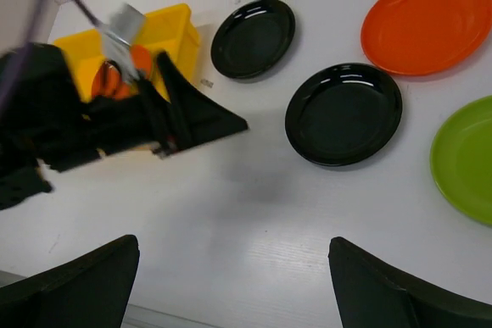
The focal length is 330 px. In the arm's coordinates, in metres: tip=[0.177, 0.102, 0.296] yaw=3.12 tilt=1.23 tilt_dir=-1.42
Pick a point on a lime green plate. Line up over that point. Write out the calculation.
Lime green plate: at (475, 162)
Where the gripper would land: (348, 284)
Gap right in the picture: about 0.149 m
Gap up in the picture: about 0.126 m
Picture right, in the arm's axes = (cos(yaw), sin(yaw)) = (cos(3.12), sin(3.12)) = (-1.000, 0.022)
Picture up, in the arm's axes = (-sin(yaw), cos(yaw)) = (-0.022, -1.000)
Move = gap right * picture right + gap up * picture up = 0.149 * (-1.000, 0.022) + 0.126 * (-0.022, -1.000) = (-0.152, -0.123) m
Target = tip + move = (0.177, 0.102) + (-0.152, -0.123) = (0.025, -0.021) m
Distance to move = sqrt((-0.152)^2 + (-0.123)^2) = 0.196 m
Lined up before moving (within 0.02 m)? 0.196 >= 0.02, so no
